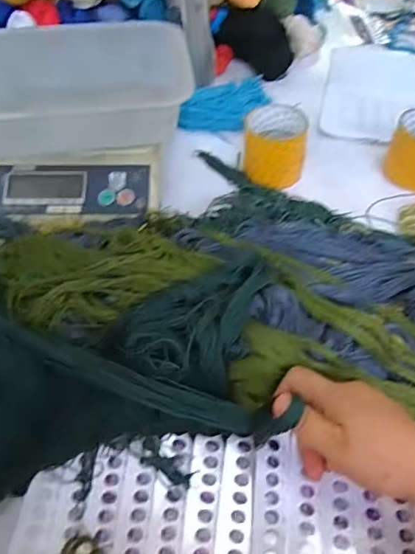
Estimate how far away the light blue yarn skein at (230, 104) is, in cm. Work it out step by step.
Edge pixels: (178, 119), (271, 99)
Physical size: about 14.5 cm
Size in pixels = sqrt((271 - 178)^2 + (119 - 99)^2) = 95 px
Focal length: about 460 px
Depth = focal length * physical size / size in pixels = 460 * 14.5 / 95 = 70.2 cm
